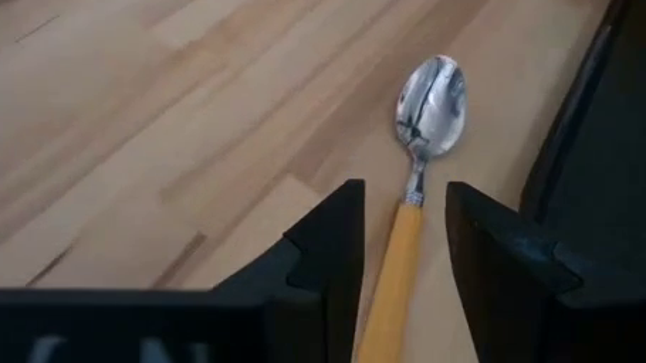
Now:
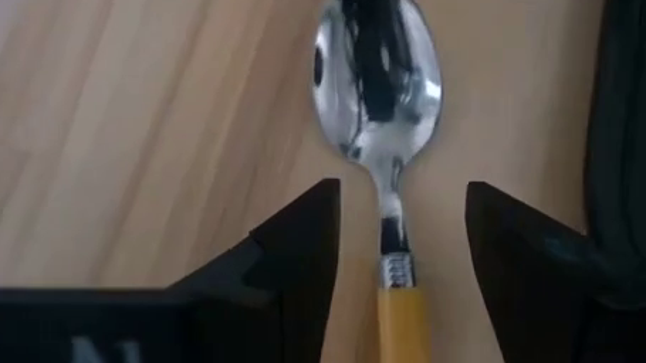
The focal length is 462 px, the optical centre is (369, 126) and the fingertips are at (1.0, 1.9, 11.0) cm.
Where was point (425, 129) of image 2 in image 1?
[449, 143]
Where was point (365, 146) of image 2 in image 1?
[412, 142]
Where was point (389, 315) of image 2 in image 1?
[402, 218]
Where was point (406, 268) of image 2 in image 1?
[419, 199]
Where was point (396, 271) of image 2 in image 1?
[413, 198]
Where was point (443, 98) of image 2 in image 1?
[464, 130]
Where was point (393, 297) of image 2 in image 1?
[407, 208]
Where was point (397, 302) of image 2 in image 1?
[408, 212]
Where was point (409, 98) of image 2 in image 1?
[445, 126]
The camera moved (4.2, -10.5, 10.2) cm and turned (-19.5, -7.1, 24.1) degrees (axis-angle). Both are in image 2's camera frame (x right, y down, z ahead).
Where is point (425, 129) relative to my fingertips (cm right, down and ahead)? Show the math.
Match in image 1: (449, 143)
Lens distortion: small
With the camera's turn undone = (449, 143) rotated by (19.5, 7.1, -24.1) degrees = (480, -67)
Shift in y = -67 - 129 = -196 px
Pixels from centre = -67 - 126 = -193 px
Depth = (focal length * move down - pixels from centre * move ahead) / shift = (462 * (-10.5) - (-193) * 10.2) / (-196) = (-4851 - (-1968.6)) / (-196) = -2882.4 / (-196) = 14.7 cm
Right of the camera = (x - centre x) * depth / focal length = (425 - 369) * 14.7 / 462 = 1.8 cm
Down from the camera = (y - centre y) * depth / focal length = (129 - 126) * 14.7 / 462 = 0.1 cm
Offset = (right, down, depth) - fingertips = (1.8, 0.1, 14.7) - (1.0, 1.9, 11.0) = (0.8, -1.8, 3.7) cm
Is that point where the fingertips would close? no
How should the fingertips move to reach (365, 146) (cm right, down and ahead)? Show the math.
Match in image 1: (412, 142)
Lens distortion: small
With the camera's turn undone = (412, 142) rotated by (19.5, 7.1, -24.1) degrees = (442, -50)
Shift in y = -50 - 146 = -196 px
Pixels from centre = -50 - 126 = -176 px
Depth = (focal length * move down - pixels from centre * move ahead) / shift = (462 * (-10.5) - (-176) * 10.2) / (-196) = (-4851 - (-1795.2)) / (-196) = -3055.8 / (-196) = 15.6 cm
Right of the camera = (x - centre x) * depth / focal length = (365 - 369) * 15.6 / 462 = -0.1 cm
Down from the camera = (y - centre y) * depth / focal length = (146 - 126) * 15.6 / 462 = 0.7 cm
Offset = (right, down, depth) - fingertips = (-0.1, 0.7, 15.6) - (1.0, 1.9, 11.0) = (-1.1, -1.2, 4.6) cm
Is that point where the fingertips would close? no
